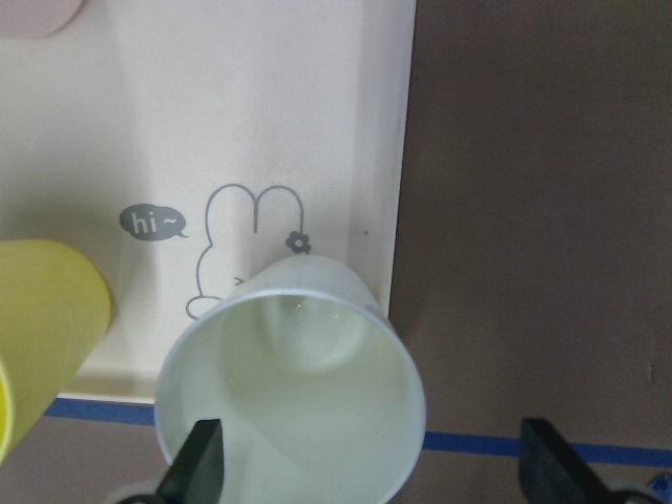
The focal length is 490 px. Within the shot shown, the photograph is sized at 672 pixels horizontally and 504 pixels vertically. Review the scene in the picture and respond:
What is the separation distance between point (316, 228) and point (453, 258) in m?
0.061

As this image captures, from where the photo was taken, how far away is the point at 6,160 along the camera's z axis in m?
0.204

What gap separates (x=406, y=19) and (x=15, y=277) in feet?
0.551

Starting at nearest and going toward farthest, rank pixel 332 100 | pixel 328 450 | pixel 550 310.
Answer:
1. pixel 328 450
2. pixel 332 100
3. pixel 550 310

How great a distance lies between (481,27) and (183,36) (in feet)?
0.385

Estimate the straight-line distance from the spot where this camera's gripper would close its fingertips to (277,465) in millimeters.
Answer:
38

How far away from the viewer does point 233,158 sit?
0.667 ft

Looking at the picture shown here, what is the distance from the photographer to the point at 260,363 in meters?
0.219

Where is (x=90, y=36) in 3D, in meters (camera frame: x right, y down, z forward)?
(-0.098, -0.086, 0.192)

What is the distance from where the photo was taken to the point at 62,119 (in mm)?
200

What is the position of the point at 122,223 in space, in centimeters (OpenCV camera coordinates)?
(-9.4, -1.3, 21.1)

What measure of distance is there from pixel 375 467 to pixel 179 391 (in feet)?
0.217

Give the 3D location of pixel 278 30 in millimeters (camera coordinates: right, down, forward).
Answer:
(-24, -88, 191)

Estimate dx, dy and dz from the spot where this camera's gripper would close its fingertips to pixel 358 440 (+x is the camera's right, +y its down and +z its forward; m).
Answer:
(-0.005, 0.009, 0.013)

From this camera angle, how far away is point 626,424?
23.2cm

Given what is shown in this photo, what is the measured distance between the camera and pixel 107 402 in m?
0.233

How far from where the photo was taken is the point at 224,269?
21.5 centimetres

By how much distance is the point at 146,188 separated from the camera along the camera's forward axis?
8.14 inches

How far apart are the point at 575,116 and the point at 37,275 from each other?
21.5 centimetres

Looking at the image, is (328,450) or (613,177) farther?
(613,177)

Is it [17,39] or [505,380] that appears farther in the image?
[505,380]

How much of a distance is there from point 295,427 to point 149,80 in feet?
0.492

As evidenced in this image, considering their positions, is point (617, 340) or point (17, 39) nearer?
point (17, 39)

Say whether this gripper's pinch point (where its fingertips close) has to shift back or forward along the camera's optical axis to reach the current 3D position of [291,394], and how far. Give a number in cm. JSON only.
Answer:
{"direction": "forward", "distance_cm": 5.0}

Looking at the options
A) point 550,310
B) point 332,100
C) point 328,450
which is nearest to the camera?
point 328,450

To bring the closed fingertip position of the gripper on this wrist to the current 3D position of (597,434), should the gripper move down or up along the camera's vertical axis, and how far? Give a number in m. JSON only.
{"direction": "down", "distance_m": 0.029}

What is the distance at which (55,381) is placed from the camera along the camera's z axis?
16.5 centimetres
